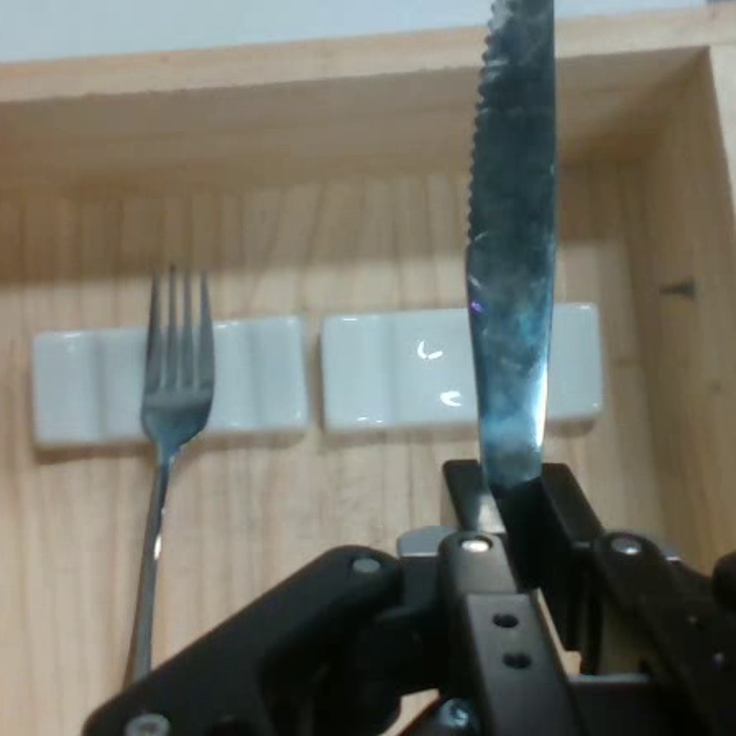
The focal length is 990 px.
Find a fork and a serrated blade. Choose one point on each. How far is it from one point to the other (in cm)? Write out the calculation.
Fork: pixel (181, 373), depth ≈ 38.2 cm
Serrated blade: pixel (513, 160), depth ≈ 17.1 cm
Difference in the image plane ≈ 10.2 cm
Depth difference = 38.2 - 17.1 = 21.1 cm
Straight-line distance = √(difference in the image plane² + depth difference²) = √(10.2² + 21.1²) = 23.4 cm
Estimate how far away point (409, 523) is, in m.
0.386
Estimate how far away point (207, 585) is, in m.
0.385
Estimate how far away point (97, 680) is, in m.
0.380
